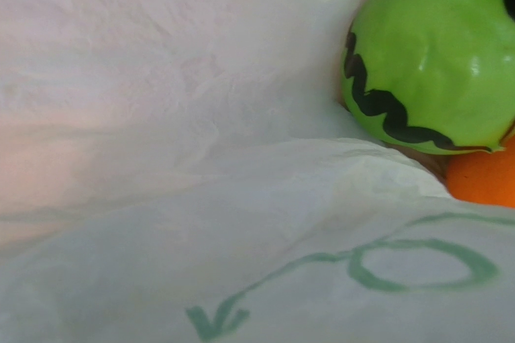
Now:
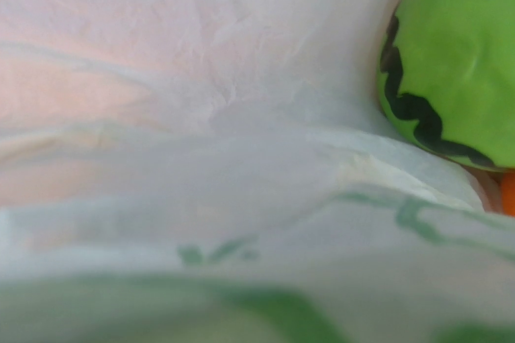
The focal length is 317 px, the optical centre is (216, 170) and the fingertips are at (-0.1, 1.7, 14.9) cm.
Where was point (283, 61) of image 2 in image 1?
[253, 96]
